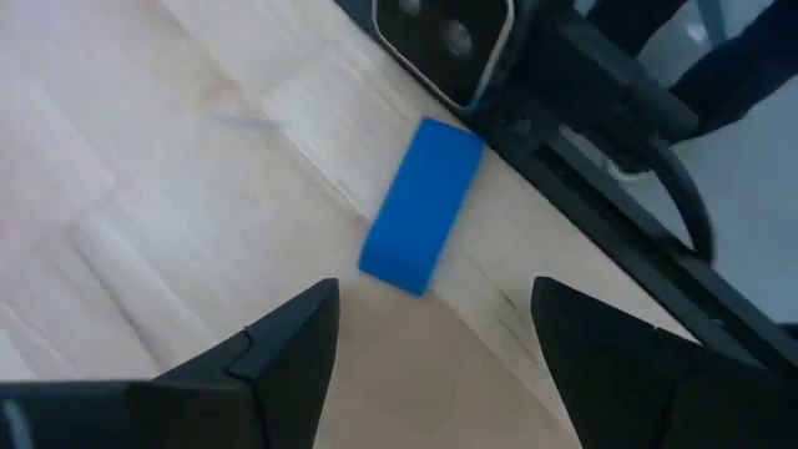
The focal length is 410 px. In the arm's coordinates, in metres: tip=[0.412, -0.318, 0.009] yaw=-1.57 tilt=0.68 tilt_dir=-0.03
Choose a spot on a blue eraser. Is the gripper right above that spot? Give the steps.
Blue eraser: pixel (422, 205)
Going straight down, the gripper lands at: (438, 300)
Offset right in the picture ~ -0.005 m
Offset up in the picture ~ 0.027 m
Picture right, in the arm's axes = (cos(yaw), sin(yaw)) = (cos(-1.57), sin(-1.57)) = (0.001, -1.000)
Picture up, in the arm's axes = (-sin(yaw), cos(yaw)) = (1.000, 0.001)
Move = offset right * picture right + offset up * picture up = -0.005 * (0.001, -1.000) + 0.027 * (1.000, 0.001) = (0.027, 0.005) m
Goal = tip + move = (0.412, -0.318) + (0.027, 0.005) = (0.439, -0.313) m
Distance to move = sqrt(0.027**2 + 0.005**2) = 0.027 m
Lined up (within 0.02 m)? 0.027 >= 0.02, so no
